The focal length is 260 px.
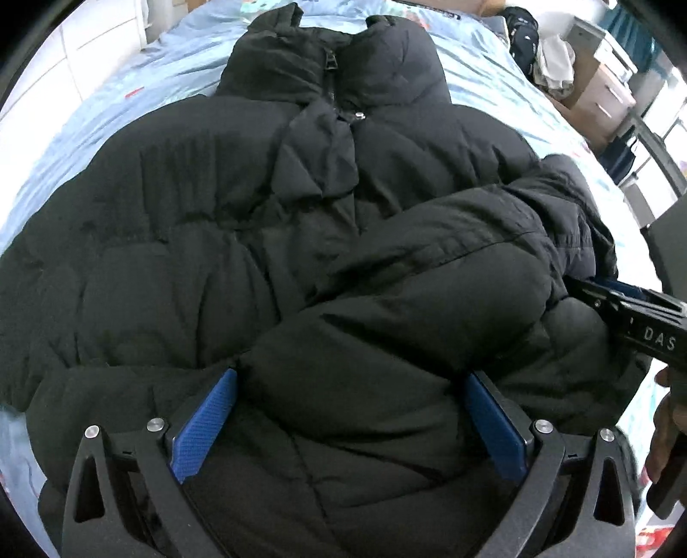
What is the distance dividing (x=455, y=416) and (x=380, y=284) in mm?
59

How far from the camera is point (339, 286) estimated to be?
0.338 feet

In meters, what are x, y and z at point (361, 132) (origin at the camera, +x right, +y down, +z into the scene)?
(0.011, -0.114, 0.163)

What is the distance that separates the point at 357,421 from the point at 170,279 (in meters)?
0.12

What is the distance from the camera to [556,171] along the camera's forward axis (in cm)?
13.0

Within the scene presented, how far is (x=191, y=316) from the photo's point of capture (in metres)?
0.11

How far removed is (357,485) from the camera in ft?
0.24

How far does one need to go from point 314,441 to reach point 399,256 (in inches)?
2.97

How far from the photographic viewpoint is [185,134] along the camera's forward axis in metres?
0.14

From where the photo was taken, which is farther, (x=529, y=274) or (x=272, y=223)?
(x=272, y=223)

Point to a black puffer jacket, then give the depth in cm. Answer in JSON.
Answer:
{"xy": [266, 241], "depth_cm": 13.5}

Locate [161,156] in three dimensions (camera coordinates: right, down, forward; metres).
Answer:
(-0.133, -0.098, 0.135)

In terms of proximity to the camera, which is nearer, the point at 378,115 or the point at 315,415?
the point at 315,415

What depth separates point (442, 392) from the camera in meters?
0.09

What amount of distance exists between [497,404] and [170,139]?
0.24 metres

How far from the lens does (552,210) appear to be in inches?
4.15

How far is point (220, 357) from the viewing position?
4.31 inches

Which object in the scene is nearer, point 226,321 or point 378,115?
point 226,321
